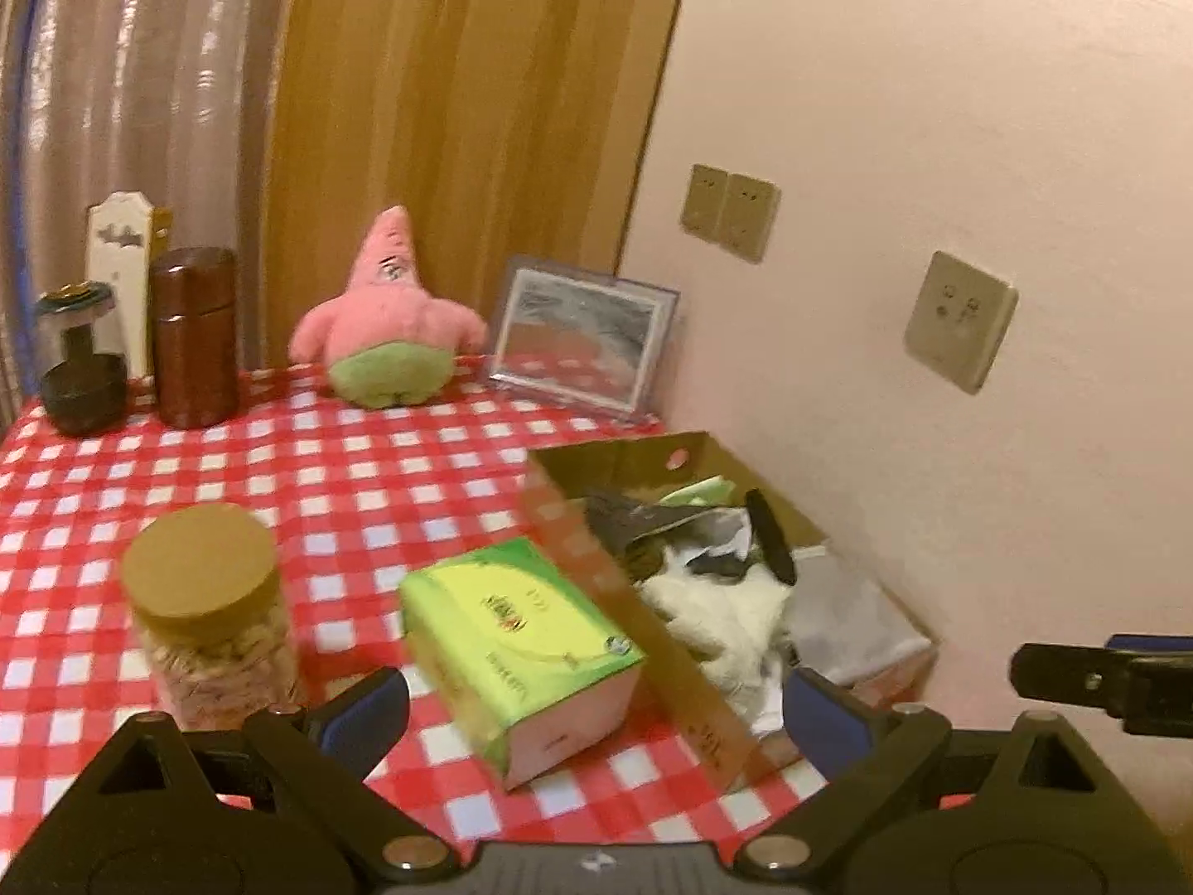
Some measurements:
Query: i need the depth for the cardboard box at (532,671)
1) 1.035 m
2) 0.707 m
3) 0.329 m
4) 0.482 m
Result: 3
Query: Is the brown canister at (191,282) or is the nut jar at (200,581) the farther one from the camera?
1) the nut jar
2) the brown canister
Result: 2
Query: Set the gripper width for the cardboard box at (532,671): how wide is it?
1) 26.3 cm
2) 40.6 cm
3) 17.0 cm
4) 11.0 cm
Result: 4
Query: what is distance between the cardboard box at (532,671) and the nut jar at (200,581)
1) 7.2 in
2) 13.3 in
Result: 1
